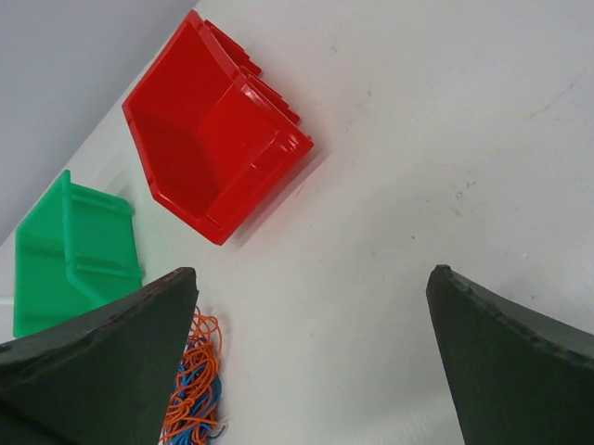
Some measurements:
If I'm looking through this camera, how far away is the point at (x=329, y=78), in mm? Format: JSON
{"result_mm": 354}
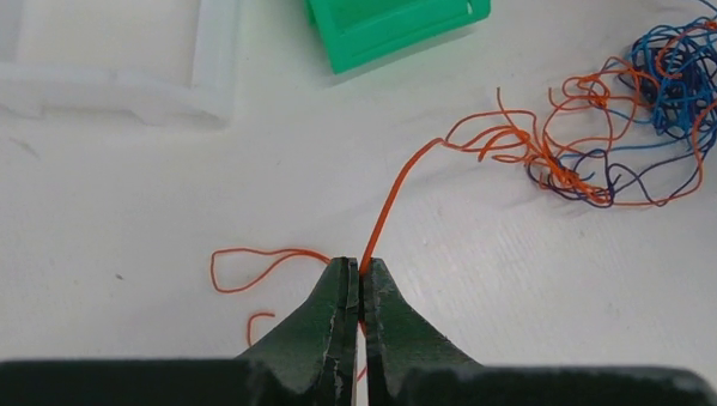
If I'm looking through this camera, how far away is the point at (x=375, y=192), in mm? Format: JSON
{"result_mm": 372}
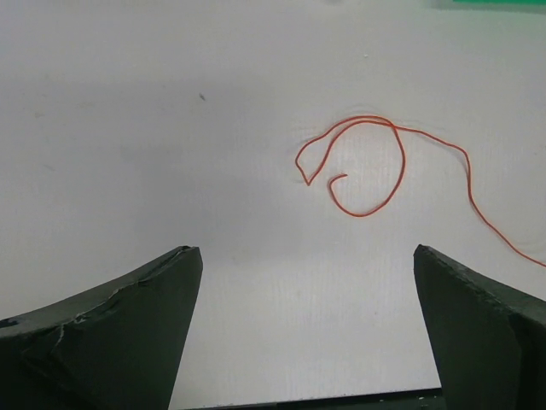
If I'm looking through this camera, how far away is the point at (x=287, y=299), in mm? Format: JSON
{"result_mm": 335}
